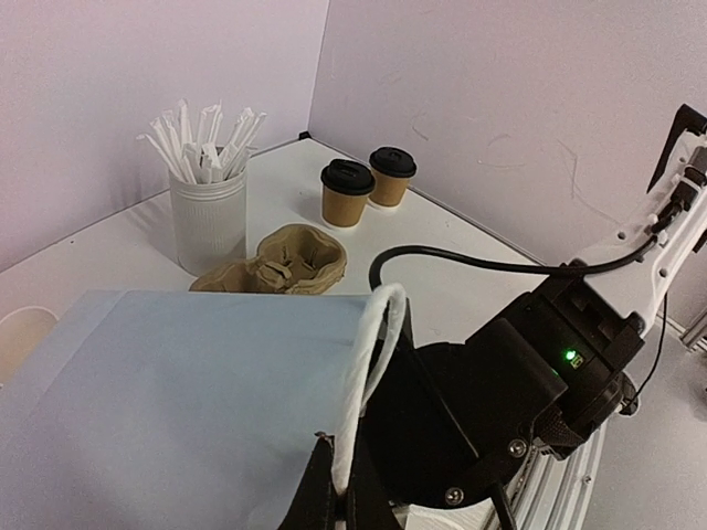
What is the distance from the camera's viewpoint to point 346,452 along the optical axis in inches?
3.06

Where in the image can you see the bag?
(167, 410)

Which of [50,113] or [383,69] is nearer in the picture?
[50,113]

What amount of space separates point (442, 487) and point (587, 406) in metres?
0.091

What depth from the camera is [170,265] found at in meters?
0.512

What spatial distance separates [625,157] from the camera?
53.5 cm

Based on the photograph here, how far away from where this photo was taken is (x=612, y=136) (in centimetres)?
53.6

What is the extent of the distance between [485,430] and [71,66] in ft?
2.025

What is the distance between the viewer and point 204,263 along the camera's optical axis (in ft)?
1.610

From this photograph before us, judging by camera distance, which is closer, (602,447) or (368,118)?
(602,447)

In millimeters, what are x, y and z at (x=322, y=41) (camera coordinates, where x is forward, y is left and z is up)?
(794, 50, 519)

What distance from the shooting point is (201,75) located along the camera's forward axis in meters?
0.597

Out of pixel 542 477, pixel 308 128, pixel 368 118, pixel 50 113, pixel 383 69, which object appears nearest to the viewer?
pixel 542 477

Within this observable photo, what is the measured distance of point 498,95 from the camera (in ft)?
2.078

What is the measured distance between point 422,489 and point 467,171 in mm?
733

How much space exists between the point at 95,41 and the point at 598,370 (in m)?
0.657

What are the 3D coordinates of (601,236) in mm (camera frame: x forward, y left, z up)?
(626, -515, 43)

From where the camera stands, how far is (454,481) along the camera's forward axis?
0.098m
